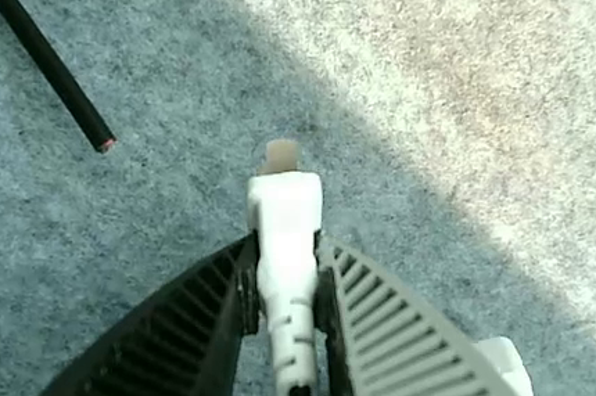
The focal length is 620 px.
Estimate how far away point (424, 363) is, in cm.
9.1
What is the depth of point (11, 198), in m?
0.17
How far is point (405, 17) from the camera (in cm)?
17.7
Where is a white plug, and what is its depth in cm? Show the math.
Location: (283, 200)
Edges: (257, 272), (316, 272)
Span in pixels = 316 − 257 = 59 px
Actual span ≈ 1.2 cm
Distance from the camera = focal length × actual span ÷ span in pixels = 620 × 1.2 ÷ 59 = 12.6 cm
